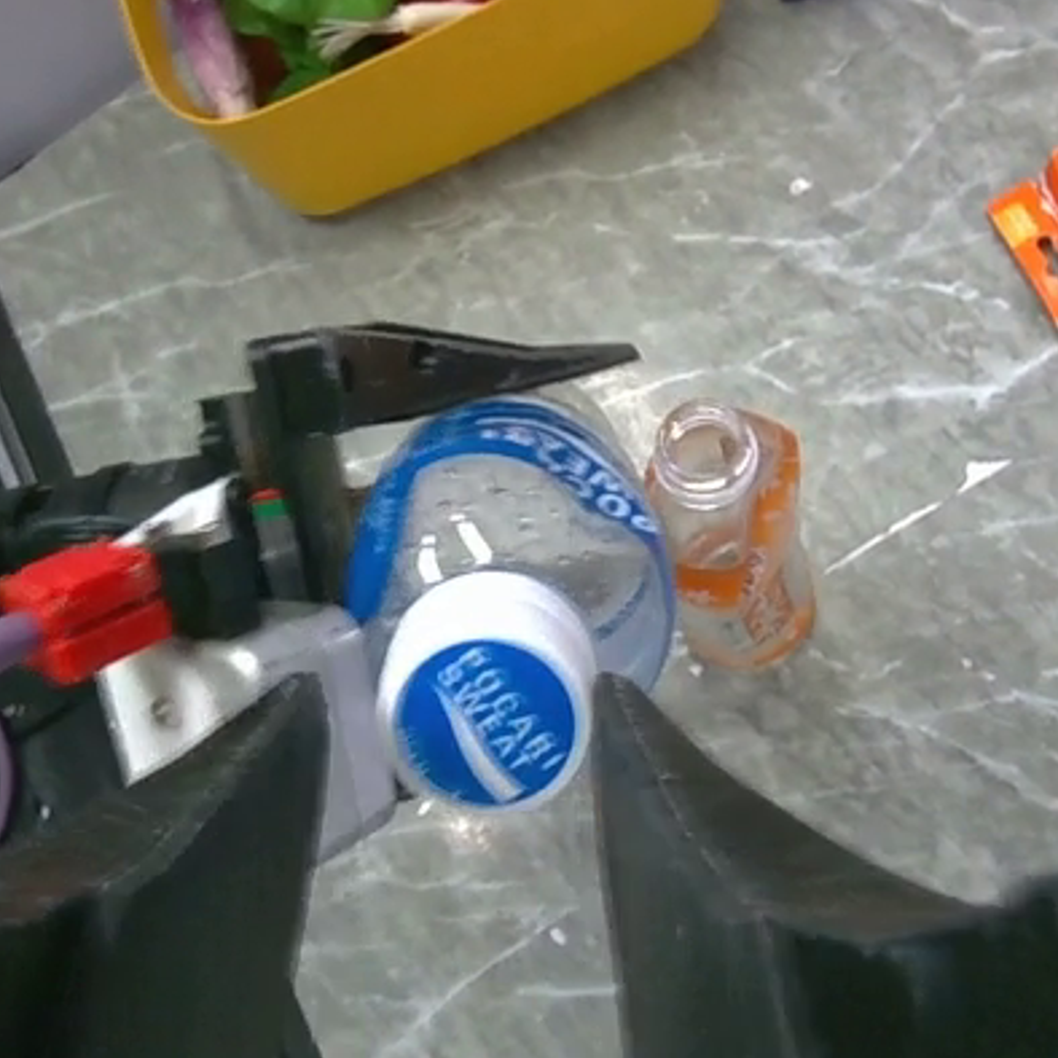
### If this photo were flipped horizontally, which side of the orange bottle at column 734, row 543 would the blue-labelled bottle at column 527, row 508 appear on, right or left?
right

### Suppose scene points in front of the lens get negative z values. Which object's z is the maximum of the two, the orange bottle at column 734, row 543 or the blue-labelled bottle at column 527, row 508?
the blue-labelled bottle

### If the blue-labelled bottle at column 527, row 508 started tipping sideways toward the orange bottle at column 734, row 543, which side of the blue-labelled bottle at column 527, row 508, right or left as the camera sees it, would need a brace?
right

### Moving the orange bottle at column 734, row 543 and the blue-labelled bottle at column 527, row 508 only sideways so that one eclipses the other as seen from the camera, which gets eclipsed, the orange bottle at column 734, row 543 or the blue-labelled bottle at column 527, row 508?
the orange bottle

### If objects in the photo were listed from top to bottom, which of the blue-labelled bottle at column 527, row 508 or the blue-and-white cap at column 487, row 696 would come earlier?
the blue-labelled bottle

